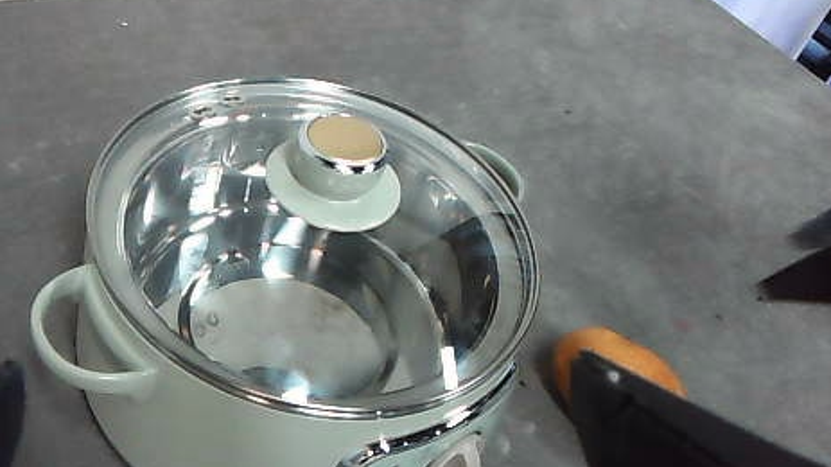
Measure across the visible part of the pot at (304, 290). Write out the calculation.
Physical size ≈ 22.4 cm
Edge pixels: (87, 213), (502, 404)
Apparent size = √((502 - 87)² + (404 - 213)²) = 457 px
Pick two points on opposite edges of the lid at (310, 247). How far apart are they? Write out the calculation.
Physical size ≈ 23.3 cm
Edge pixels: (95, 179), (529, 317)
Apparent size = √((529 - 95)² + (317 - 179)²) = 455 px
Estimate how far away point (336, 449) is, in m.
0.362
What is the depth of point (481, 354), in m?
0.399
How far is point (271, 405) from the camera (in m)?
0.347
